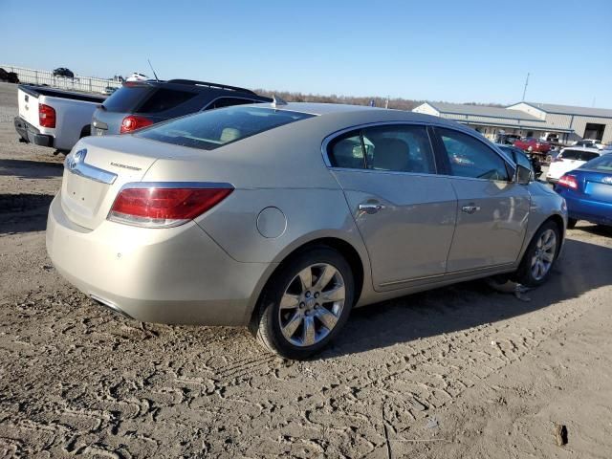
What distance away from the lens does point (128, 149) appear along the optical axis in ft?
10.7

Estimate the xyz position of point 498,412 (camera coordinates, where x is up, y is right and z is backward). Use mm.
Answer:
(-1074, 1130, -3174)

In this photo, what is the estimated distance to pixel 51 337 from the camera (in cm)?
350

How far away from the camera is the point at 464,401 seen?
3.27 metres

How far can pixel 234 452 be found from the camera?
258cm

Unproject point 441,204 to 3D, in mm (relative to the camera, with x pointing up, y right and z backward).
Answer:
(195, 1040, -4160)

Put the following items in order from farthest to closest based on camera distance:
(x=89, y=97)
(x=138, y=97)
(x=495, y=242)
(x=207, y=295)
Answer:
1. (x=89, y=97)
2. (x=138, y=97)
3. (x=495, y=242)
4. (x=207, y=295)

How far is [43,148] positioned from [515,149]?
12387 millimetres

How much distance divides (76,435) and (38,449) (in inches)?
6.7

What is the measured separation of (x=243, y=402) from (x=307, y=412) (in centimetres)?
36

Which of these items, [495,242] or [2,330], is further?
[495,242]

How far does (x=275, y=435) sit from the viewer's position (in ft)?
9.02

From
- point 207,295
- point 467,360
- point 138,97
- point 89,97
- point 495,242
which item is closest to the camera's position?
point 207,295

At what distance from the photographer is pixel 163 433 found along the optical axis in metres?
2.66

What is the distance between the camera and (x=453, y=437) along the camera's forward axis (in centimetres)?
289

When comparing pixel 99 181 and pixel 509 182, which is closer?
pixel 99 181

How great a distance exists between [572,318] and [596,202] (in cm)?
434

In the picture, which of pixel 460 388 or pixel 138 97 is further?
pixel 138 97

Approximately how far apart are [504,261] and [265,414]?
9.90 feet

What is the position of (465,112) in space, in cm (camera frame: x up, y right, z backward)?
(1551, 2108, -7162)

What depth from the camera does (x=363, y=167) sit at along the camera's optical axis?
3.77 metres

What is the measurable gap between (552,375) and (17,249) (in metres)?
4.73

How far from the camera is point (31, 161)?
10.7 metres
